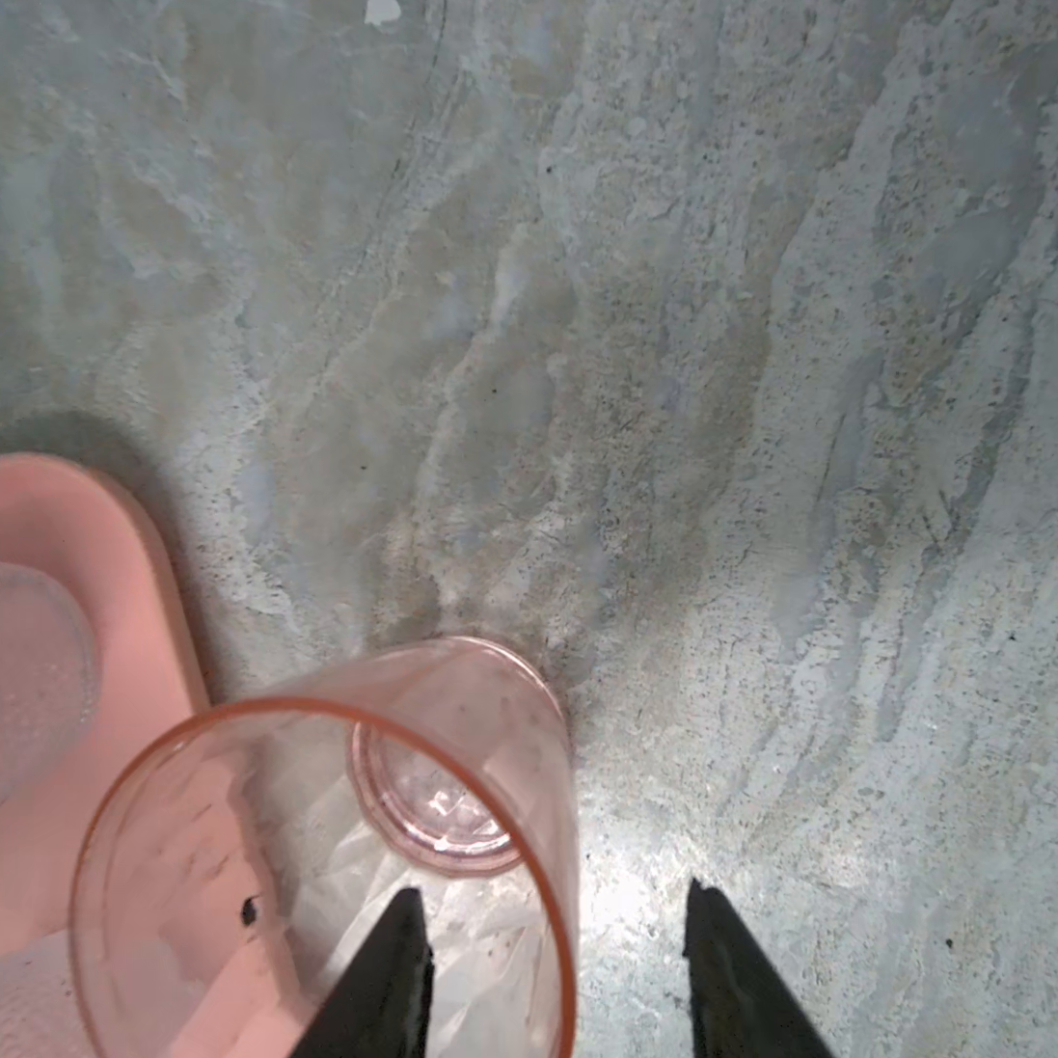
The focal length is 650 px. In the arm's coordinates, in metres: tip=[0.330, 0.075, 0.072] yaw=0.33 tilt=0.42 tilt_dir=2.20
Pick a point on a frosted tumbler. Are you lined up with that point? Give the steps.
Frosted tumbler: pixel (389, 775)
Spot straight below the gripper: (547, 925)
Error right in the picture: about -0.049 m
Error up in the picture: about -0.008 m (measured parallel to the ground, though from here the point appears above the landing spot)
Picture right, in the arm's axes = (cos(yaw), sin(yaw)) = (cos(0.33), sin(0.33)) = (0.946, 0.324)
Picture up, in the arm's axes = (-sin(yaw), cos(yaw)) = (-0.324, 0.946)
Move = error right * picture right + error up * picture up = -0.049 * (0.946, 0.324) + (-0.008) * (-0.324, 0.946) = (-0.044, -0.023) m
New position = tip + move = (0.330, 0.075) + (-0.044, -0.023) = (0.286, 0.052) m
Length of the move = sqrt((-0.044)^2 + (-0.023)^2) = 0.050 m
Lined up (within 0.02 m)? 0.050 >= 0.02, so no
